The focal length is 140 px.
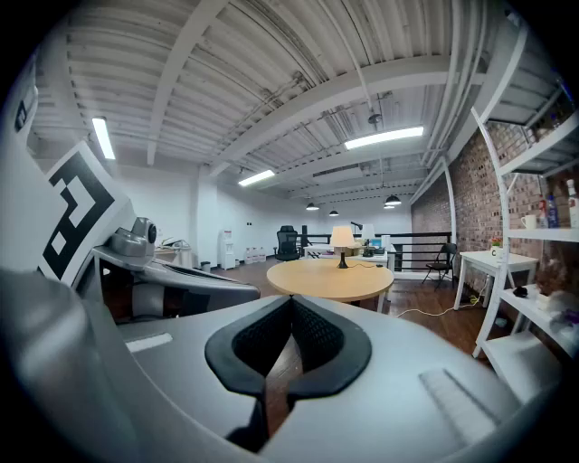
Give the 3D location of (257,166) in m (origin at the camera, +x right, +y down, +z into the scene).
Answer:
(-1.000, -1.784, 3.771)

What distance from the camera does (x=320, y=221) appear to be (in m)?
6.351

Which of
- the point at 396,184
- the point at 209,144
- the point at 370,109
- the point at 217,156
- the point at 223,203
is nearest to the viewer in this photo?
the point at 370,109

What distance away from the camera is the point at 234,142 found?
8.107ft

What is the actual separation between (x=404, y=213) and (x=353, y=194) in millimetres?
2268

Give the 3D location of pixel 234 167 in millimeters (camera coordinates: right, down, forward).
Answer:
(-1633, -1718, 3591)

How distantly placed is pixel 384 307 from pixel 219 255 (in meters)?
4.197

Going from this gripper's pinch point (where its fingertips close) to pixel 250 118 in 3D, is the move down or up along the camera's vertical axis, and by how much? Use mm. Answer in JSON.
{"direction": "up", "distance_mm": 1924}

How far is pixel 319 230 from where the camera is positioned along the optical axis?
20.444 feet

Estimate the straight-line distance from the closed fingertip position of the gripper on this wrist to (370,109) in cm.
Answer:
224.6

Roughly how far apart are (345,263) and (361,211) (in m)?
5.093

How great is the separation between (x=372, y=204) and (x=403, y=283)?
3817 mm

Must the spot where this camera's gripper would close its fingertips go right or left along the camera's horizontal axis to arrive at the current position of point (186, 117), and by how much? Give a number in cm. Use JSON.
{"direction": "left", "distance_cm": 174.5}

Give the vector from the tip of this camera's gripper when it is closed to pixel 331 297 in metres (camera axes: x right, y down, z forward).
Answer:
(0.209, 0.299, 0.516)

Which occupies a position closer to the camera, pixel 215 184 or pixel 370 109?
pixel 370 109

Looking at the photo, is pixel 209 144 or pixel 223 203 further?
pixel 223 203

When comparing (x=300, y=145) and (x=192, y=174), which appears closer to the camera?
(x=300, y=145)

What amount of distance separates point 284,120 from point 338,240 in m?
1.782

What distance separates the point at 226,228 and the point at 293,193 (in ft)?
11.046

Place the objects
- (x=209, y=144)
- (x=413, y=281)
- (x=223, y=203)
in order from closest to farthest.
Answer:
(x=413, y=281) < (x=209, y=144) < (x=223, y=203)

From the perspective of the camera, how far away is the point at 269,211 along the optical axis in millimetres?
5481

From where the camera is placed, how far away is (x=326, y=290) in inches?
27.57

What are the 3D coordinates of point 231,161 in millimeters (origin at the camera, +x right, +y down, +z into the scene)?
(-1345, -1473, 2733)

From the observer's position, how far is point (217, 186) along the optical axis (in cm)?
380.8

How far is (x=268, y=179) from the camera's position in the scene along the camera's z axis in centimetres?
460.2

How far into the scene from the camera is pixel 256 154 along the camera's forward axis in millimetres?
3098

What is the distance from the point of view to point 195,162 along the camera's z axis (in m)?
3.117
